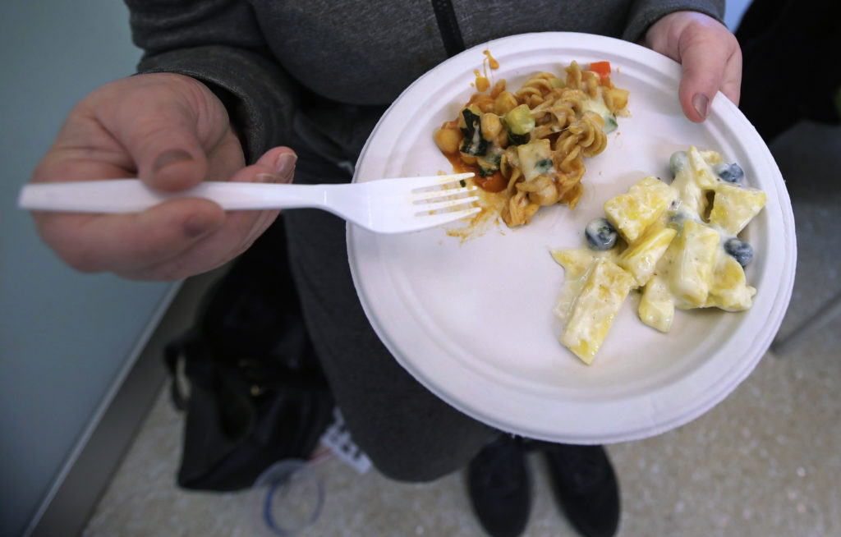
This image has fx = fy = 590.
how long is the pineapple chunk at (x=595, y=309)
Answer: 46 millimeters, roughly.
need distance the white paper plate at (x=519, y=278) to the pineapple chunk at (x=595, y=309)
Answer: Straight line: 39 millimeters.
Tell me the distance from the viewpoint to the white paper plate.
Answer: It's about 291 millimeters away.
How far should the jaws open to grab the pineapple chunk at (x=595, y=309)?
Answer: Just about 20 millimeters.
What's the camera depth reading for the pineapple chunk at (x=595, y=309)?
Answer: Its depth is about 273 millimeters.
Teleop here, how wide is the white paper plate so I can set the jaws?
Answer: That'd be about 210 millimeters.
